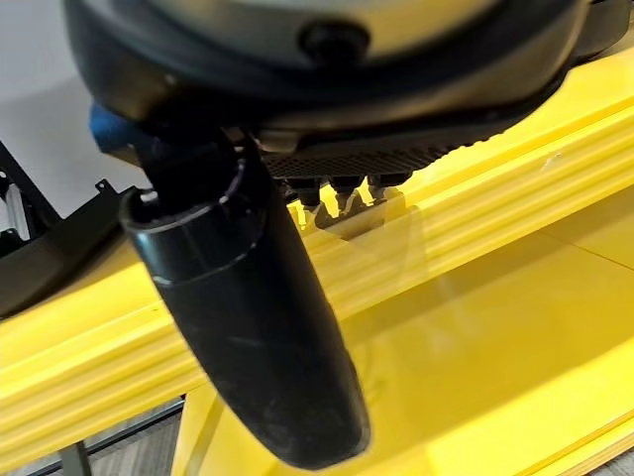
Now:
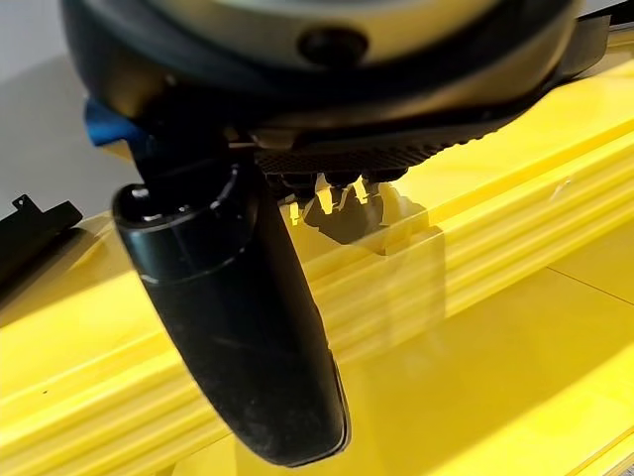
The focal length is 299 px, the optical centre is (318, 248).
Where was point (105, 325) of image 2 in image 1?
hidden
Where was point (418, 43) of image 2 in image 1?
on the gripper
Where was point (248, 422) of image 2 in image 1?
on the gripper
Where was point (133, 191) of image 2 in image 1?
on the gripper
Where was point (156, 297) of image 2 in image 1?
on the gripper
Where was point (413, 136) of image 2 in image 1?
on the gripper
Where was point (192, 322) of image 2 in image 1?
on the gripper
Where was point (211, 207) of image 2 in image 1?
on the gripper
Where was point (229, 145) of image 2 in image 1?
on the gripper
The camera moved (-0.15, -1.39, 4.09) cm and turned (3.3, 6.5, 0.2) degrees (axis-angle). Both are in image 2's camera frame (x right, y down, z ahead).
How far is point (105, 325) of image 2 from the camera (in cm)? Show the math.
Same point in image 1: hidden, so can't triangulate
Depth ≈ 16.5 cm
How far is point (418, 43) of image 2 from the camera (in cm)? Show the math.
Same point in image 1: it moves with the camera, so can't triangulate
Depth ≈ 4.4 cm
